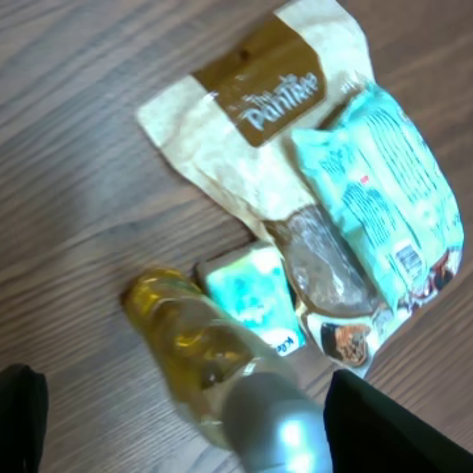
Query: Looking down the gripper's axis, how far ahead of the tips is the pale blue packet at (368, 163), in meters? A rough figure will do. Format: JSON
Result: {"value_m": 0.17}
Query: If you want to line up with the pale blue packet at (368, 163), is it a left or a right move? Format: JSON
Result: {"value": "right"}
